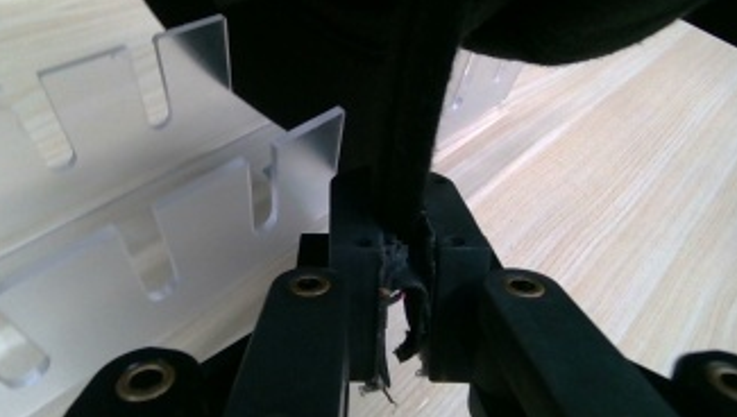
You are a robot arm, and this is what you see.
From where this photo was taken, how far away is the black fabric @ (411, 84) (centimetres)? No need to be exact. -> The camera is separated from the black fabric @ (411, 84) by 8 centimetres.
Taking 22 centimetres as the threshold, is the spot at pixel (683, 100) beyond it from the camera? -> Yes.
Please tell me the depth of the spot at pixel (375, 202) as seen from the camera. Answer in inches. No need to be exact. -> The z-distance from the camera to the spot at pixel (375, 202) is 4 inches.
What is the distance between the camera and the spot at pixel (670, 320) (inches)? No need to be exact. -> The camera is separated from the spot at pixel (670, 320) by 9 inches.
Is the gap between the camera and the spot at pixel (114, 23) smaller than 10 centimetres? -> No.
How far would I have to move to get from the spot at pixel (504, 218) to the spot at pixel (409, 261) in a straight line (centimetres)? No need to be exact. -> The 3D distance between the spot at pixel (504, 218) and the spot at pixel (409, 261) comes to 17 centimetres.
